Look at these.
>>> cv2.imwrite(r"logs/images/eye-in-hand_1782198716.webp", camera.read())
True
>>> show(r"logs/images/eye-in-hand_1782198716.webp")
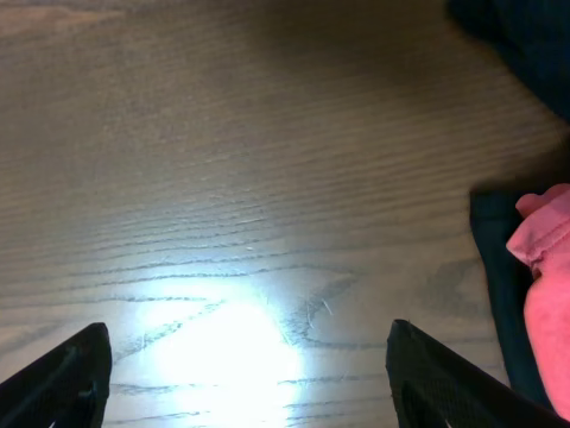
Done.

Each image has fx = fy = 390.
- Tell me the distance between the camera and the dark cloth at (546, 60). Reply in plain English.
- Roughly 224 mm.
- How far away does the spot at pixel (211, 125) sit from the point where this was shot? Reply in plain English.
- 227 mm from the camera.
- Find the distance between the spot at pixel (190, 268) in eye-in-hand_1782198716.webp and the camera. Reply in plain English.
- That's 241 mm.
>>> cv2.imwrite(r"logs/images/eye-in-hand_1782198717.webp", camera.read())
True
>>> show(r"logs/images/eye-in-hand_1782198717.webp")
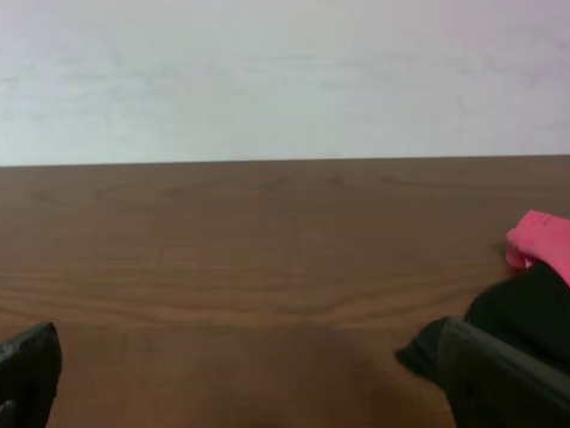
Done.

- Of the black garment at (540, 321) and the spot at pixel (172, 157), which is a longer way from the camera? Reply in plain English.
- The spot at pixel (172, 157).
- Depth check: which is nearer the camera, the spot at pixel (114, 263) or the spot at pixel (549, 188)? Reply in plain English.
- The spot at pixel (114, 263) sits closer.
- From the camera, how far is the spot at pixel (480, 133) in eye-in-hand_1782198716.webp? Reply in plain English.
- 241 mm.
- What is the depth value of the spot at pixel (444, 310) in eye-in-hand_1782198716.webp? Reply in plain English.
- Roughly 259 mm from the viewpoint.
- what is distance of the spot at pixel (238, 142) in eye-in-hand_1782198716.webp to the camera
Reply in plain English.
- The depth is 230 mm.
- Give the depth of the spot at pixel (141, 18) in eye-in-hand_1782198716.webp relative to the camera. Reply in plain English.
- Estimated at 213 mm.
